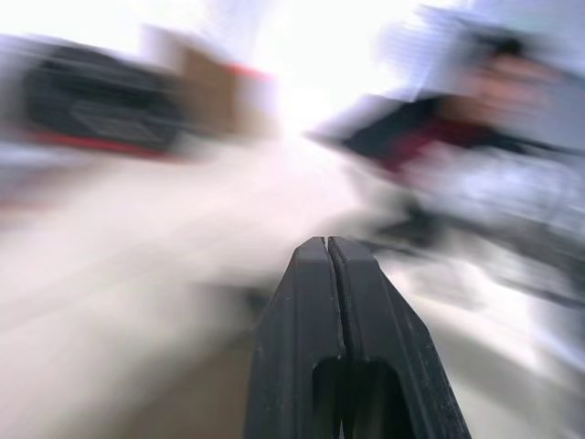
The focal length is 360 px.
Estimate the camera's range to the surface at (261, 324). 6.8 cm
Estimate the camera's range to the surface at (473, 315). 40.8 cm
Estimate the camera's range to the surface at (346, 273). 7.4 cm
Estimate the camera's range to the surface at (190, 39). 58.6 cm
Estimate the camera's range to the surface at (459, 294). 42.7 cm
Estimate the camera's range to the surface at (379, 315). 6.5 cm
